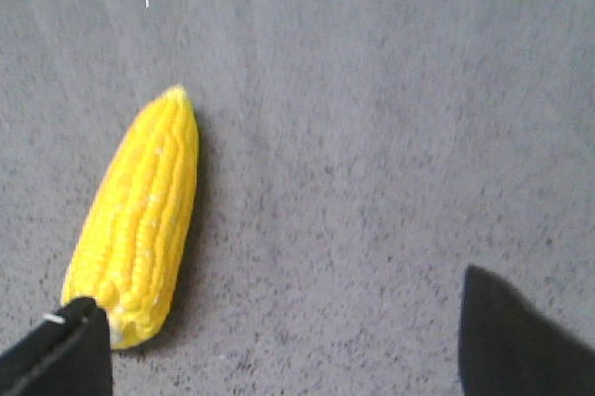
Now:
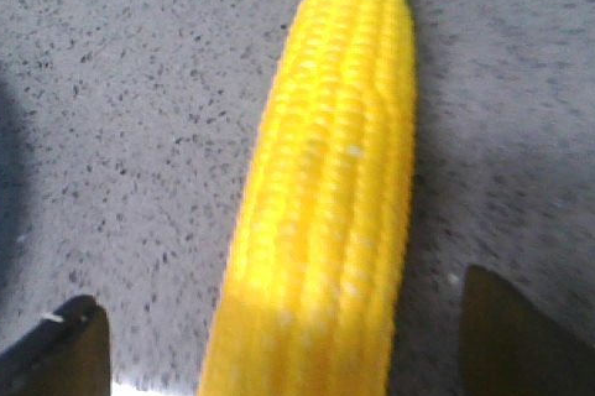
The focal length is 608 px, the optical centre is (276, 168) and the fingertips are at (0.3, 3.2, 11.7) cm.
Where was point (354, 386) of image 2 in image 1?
[154, 232]
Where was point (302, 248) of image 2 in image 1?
[129, 182]
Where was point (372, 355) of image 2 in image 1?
[167, 226]
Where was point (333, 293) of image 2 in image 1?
[144, 198]
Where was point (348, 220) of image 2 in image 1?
[153, 174]
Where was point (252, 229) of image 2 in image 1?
[105, 185]
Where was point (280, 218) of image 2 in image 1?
[118, 177]
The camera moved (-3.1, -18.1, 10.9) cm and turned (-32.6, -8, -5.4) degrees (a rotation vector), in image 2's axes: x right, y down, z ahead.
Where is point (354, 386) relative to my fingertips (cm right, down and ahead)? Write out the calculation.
Same point in image 1: (154, 232)
Lens distortion: small
Without the rotation = (154, 232) rotated by (32.6, 8, 5.4) degrees = (246, -144)
Shift in y = -144 − 386 = -530 px
Pixels from centre = -144 − 168 = -312 px
Depth = (focal length × move down − pixels from centre × move ahead) ÷ shift = (608 × (-18.1) − (-312) × 10.9) ÷ (-530) = (-11004.8 − (-3400.8)) ÷ (-530) = -7604 ÷ (-530) = 14.3 cm
Right of the camera = (x − centre x) × depth ÷ focal length = (354 − 276) × 14.3 ÷ 608 = 1.8 cm
Down from the camera = (y − centre y) × depth ÷ focal length = (386 − 168) × 14.3 ÷ 608 = 5.1 cm
From the fingertips = (right, down, depth) − fingertips = (1.8, 5.1, 14.3) − (0.3, 3.2, 11.7) = (1.5, 1.9, 2.6) cm
Would the fingertips close on that exact spot? no
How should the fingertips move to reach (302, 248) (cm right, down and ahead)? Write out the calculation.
Same point in image 1: (129, 182)
Lens distortion: small
Without the rotation = (129, 182) rotated by (32.6, 8, 5.4) degrees = (219, -210)
Shift in y = -210 − 248 = -458 px
Pixels from centre = -210 − 168 = -378 px
Depth = (focal length × move down − pixels from centre × move ahead) ÷ shift = (608 × (-18.1) − (-378) × 10.9) ÷ (-458) = (-11004.8 − (-4120.2)) ÷ (-458) = -6884.6 ÷ (-458) = 15.0 cm
Right of the camera = (x − centre x) × depth ÷ focal length = (302 − 276) × 15.0 ÷ 608 = 0.6 cm
Down from the camera = (y − centre y) × depth ÷ focal length = (248 − 168) × 15.0 ÷ 608 = 2.0 cm
From the fingertips = (right, down, depth) − fingertips = (0.6, 2.0, 15.0) − (0.3, 3.2, 11.7) = (0.3, -1.2, 3.3) cm
Would the fingertips close on that exact spot? no
